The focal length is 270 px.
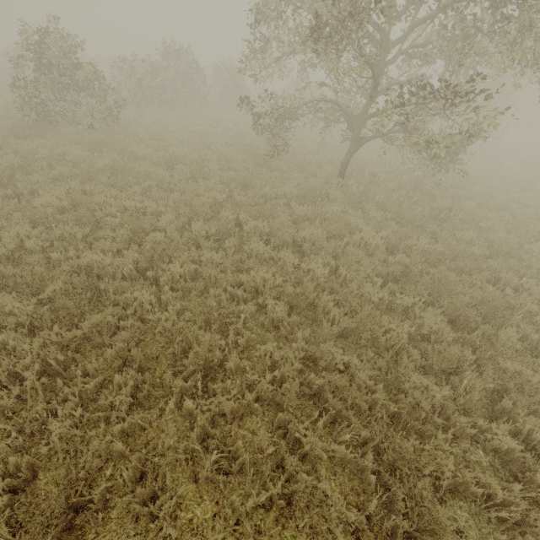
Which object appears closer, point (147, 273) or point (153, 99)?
point (147, 273)

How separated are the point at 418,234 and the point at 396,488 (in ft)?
20.3

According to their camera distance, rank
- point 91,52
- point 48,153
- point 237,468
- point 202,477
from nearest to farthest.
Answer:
point 202,477 → point 237,468 → point 48,153 → point 91,52

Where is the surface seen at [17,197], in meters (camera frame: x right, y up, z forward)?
(-6.83, 1.95, 7.30)

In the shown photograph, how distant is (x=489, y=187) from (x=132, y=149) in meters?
15.0

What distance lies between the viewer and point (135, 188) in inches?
298

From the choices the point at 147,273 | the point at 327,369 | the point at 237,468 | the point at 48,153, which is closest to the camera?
the point at 237,468

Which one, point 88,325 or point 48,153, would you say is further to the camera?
point 48,153

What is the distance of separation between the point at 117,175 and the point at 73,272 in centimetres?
397

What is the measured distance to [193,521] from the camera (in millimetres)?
2764

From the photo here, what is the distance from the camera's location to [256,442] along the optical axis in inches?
129

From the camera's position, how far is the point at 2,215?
5.72 meters

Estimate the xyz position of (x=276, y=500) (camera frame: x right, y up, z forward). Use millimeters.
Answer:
(67, -2454, 2871)

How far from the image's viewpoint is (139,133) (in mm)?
11641

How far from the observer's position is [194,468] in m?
3.11

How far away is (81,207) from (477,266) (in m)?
9.57

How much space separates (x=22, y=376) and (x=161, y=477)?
238 cm

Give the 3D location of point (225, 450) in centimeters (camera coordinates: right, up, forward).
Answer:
(-54, -219, 327)

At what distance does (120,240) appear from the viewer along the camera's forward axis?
5.75 meters

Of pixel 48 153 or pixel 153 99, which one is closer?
pixel 48 153

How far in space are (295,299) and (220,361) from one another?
1.80 m

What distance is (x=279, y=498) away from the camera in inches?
118

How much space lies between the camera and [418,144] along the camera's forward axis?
6.57 metres
